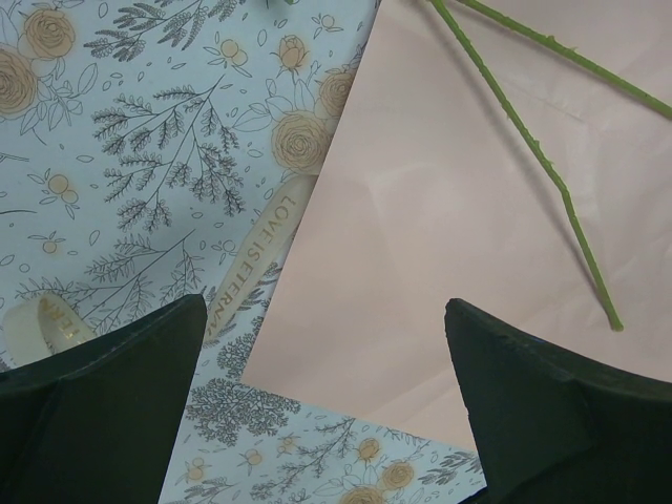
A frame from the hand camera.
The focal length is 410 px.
[request] In this picture, how far from the camera is the spot at pixel (x=630, y=406), in centimetres?
[reply] Looks like 5.9 centimetres.
[request] Which is nearer to the camera, would you say: the spot at pixel (x=629, y=223) or the spot at pixel (x=163, y=170)?
[reply] The nearer one is the spot at pixel (x=163, y=170).
[request] How far does the spot at pixel (x=163, y=170) sit from the spot at pixel (x=461, y=42), in centimetres?
[reply] Somewhere around 20.7 centimetres.
[request] What is the Euclidean distance between the spot at pixel (x=502, y=317) and the spot at pixel (x=630, y=406), in centimetres?
[reply] About 28.0 centimetres apart.
